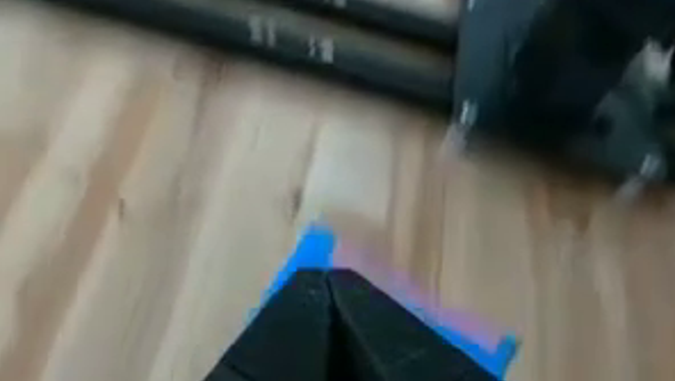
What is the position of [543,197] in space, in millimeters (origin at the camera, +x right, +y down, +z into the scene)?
(112, 3, 417)

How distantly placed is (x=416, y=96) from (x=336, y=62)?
5.0cm

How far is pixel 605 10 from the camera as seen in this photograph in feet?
1.216

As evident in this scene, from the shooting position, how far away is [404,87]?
42.5cm

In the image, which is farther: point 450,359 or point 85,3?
point 85,3

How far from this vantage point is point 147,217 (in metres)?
0.345

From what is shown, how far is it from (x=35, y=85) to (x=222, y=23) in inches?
4.34

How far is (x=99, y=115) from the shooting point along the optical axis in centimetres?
37.4

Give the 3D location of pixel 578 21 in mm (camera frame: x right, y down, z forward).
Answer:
(122, -87, 391)

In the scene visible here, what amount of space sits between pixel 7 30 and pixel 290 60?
15.9 cm

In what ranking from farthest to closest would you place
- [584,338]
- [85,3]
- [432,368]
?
[85,3], [584,338], [432,368]

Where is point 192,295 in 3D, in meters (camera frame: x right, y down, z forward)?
(-0.066, 0.047, 0.328)

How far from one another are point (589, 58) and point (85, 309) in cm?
28.5

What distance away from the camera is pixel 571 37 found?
0.400m

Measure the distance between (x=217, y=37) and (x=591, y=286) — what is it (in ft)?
0.791

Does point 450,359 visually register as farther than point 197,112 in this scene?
No

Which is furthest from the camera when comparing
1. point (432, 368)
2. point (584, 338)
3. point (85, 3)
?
point (85, 3)

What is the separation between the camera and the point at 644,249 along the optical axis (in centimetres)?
41.3

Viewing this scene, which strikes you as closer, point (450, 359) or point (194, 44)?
point (450, 359)

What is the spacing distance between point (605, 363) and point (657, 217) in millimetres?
108

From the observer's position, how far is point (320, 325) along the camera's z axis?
84mm

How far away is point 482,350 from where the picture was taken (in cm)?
35.0

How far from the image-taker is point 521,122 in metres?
0.426
